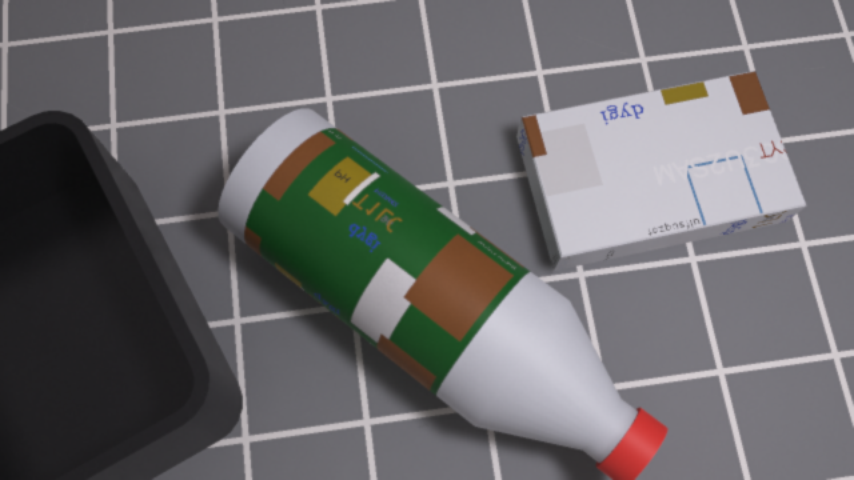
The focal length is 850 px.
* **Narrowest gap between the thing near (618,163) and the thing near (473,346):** 1.9 centimetres
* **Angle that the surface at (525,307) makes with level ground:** 22°
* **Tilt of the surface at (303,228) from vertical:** 59°
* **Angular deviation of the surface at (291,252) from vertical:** 36°
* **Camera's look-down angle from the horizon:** 72°
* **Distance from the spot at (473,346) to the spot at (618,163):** 12.3 centimetres
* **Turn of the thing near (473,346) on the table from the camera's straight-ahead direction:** 52°
